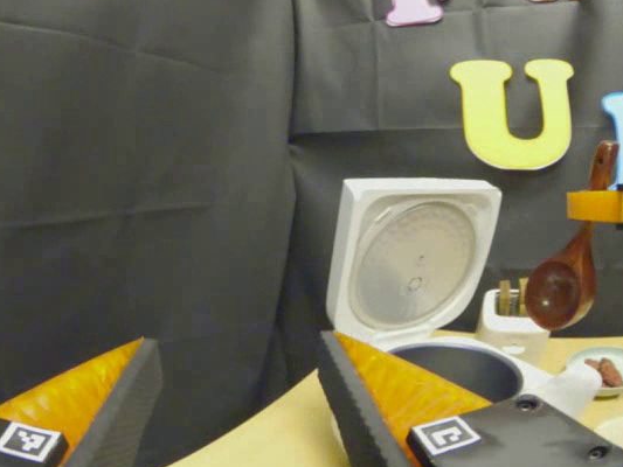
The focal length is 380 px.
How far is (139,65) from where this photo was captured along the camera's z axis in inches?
26.52

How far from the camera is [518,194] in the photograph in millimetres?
859

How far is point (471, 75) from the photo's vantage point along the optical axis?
86.6 cm

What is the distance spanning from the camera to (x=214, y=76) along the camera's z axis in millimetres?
870

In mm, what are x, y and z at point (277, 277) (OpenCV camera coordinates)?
(-103, 158, 1173)

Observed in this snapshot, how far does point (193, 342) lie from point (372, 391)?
905 mm

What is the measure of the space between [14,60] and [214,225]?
65.0cm

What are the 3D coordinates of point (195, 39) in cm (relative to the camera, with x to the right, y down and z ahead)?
(-27.8, -56.2, 79.6)

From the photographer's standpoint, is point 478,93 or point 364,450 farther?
point 478,93

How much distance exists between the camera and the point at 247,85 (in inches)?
38.67

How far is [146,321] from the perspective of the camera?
2.581ft

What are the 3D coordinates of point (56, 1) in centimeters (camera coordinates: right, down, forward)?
(-48.0, -51.0, 46.3)

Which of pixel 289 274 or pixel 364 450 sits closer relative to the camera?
pixel 364 450

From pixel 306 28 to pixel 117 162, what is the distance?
2.937 ft

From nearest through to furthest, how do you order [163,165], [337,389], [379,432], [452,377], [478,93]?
[379,432] → [337,389] → [452,377] → [163,165] → [478,93]

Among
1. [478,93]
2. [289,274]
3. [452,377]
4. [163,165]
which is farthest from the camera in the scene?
[289,274]

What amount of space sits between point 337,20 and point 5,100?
1.06m

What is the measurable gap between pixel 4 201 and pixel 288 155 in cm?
85.6

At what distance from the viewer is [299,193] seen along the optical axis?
3.809 feet

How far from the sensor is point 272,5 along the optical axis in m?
1.05

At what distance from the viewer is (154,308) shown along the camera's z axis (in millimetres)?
805

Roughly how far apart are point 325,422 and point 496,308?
0.38 metres

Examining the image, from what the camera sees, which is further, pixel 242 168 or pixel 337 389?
pixel 242 168
